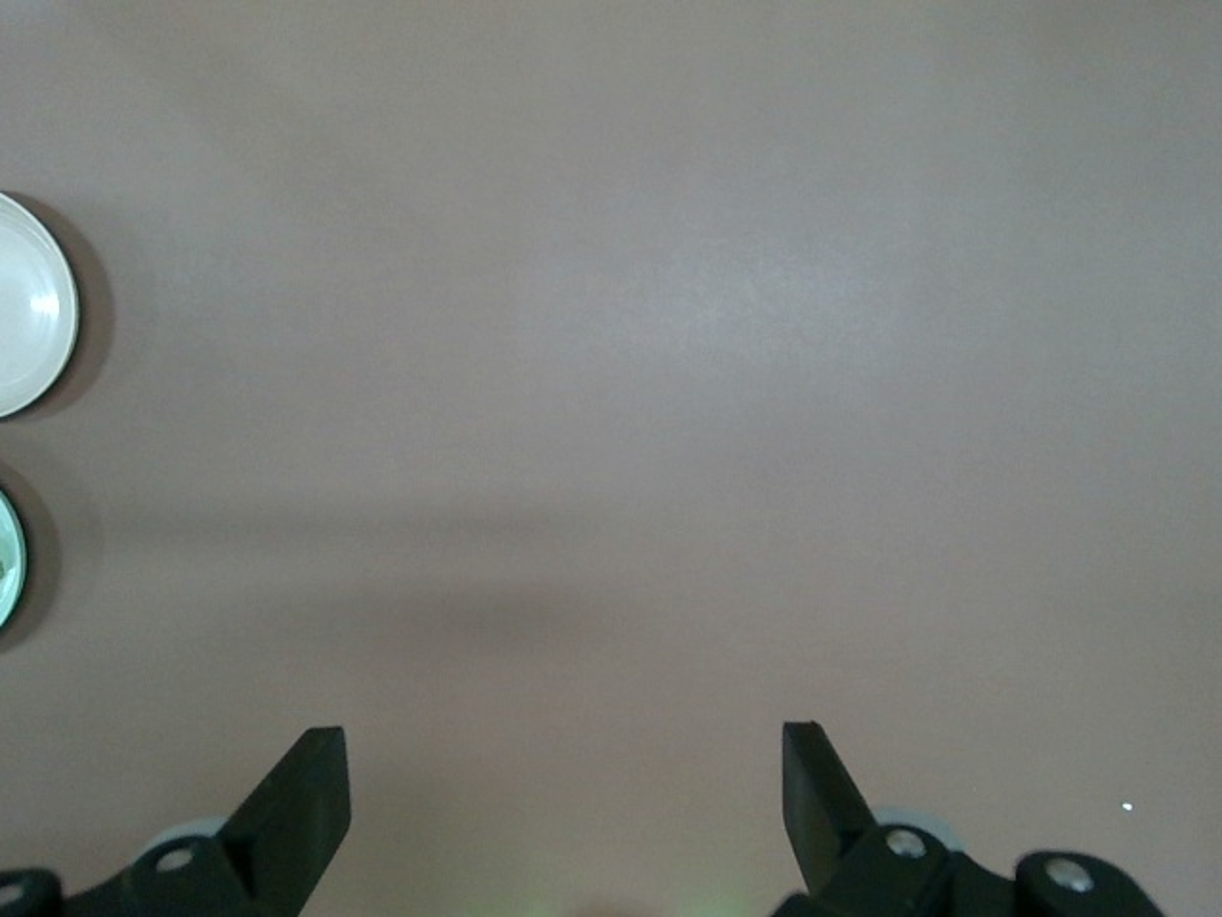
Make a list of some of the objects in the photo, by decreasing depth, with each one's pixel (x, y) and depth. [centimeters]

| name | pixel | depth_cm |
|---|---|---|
| white plate | [12, 543] | 62.8 |
| white plate | [39, 300] | 61.8 |

